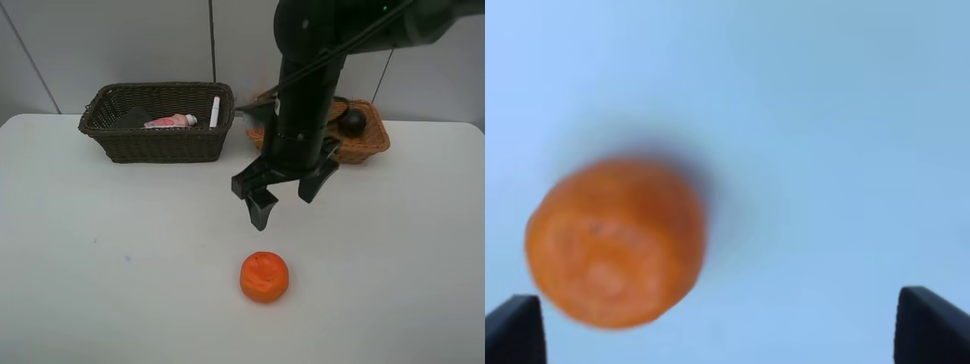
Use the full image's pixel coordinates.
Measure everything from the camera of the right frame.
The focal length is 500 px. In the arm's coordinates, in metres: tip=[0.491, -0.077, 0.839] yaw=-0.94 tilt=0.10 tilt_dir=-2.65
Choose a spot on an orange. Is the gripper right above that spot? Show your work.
Orange: pixel (615, 241)
Where the gripper would land: (712, 134)
Error right in the picture ≈ -0.036 m
Error up in the picture ≈ -0.019 m
Picture right, in the arm's axes = (cos(yaw), sin(yaw)) = (cos(-0.94), sin(-0.94)) = (0.590, -0.808)
Picture up, in the arm's axes = (-sin(yaw), cos(yaw)) = (0.808, 0.590)
Move = error right × picture right + error up × picture up = -0.036 × (0.590, -0.808) + (-0.019) × (0.808, 0.590) = (-0.037, 0.018) m
Goal = tip + move = (0.491, -0.077) + (-0.037, 0.018) = (0.454, -0.059) m
Distance to move = √((-0.037)² + 0.018²) = 0.041 m
Lined up (within 0.02 m)? 0.041 ≥ 0.02, so no
